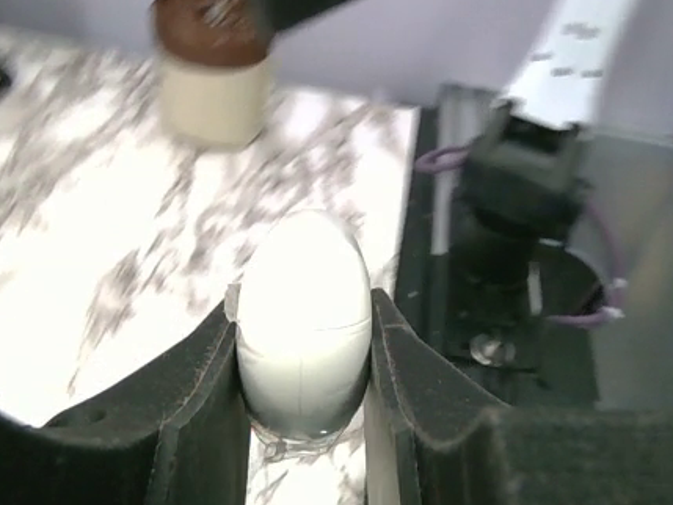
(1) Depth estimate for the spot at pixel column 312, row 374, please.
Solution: About 0.10 metres
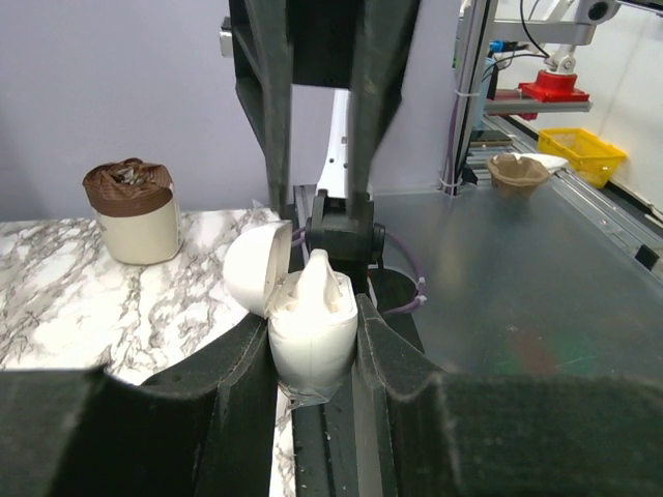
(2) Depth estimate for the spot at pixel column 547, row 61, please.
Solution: About 1.24 metres
